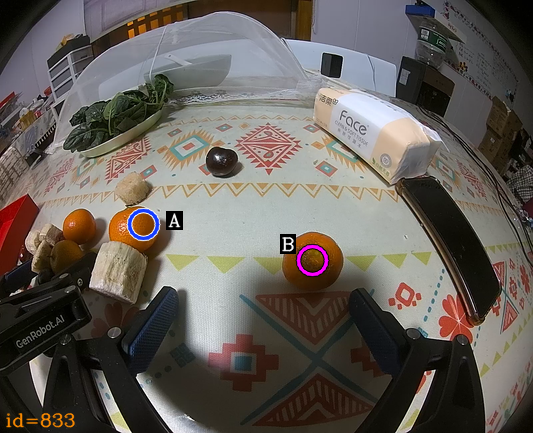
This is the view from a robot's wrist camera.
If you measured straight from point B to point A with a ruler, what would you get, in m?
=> Taking depth into account, point B and point A are 0.103 m apart.
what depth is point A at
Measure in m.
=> The distance between the lens and point A is 0.113 m.
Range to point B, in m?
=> The distance between the lens and point B is 0.098 m.
